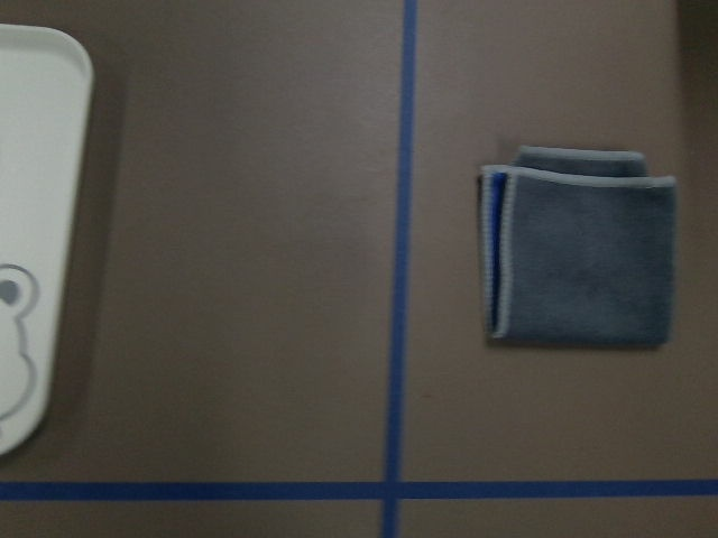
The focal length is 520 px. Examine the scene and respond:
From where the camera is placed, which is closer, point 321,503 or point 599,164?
point 321,503

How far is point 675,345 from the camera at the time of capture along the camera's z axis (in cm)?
37.0

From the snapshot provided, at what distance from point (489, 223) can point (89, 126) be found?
0.894ft

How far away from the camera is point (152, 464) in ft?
1.026

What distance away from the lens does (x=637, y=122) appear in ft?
1.286

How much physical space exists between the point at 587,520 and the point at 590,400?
0.256ft

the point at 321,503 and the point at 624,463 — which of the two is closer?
the point at 321,503

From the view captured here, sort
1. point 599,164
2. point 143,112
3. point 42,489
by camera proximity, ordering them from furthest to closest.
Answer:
point 599,164, point 143,112, point 42,489

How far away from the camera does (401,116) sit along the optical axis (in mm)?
365

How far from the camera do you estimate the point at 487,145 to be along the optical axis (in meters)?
0.369

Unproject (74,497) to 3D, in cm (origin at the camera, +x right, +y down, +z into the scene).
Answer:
(-16.8, 13.6, 30.4)

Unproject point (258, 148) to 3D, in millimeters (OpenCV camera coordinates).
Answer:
(-69, -80, 349)

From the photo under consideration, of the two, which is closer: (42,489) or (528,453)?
(42,489)

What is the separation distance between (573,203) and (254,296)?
0.228 m

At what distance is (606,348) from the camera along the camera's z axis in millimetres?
362

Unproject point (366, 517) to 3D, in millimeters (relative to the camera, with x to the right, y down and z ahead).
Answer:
(4, 157, 325)

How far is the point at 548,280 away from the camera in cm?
35.2

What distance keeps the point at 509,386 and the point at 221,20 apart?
31.9cm

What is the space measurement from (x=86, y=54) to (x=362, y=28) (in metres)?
0.188

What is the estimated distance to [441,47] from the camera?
0.378 meters

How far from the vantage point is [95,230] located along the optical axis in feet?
1.075

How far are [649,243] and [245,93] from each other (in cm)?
30.5

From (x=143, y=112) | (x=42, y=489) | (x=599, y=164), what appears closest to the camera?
(x=42, y=489)
